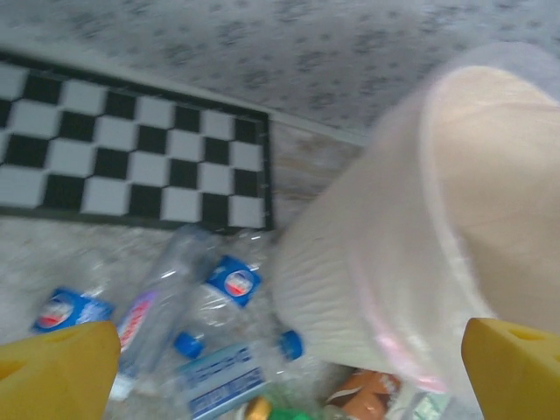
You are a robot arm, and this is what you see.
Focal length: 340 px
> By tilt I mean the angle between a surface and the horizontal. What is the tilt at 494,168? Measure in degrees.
85°.
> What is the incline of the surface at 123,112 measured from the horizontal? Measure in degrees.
1°.
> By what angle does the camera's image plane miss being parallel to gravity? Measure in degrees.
57°.
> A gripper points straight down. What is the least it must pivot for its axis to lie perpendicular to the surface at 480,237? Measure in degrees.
87°.
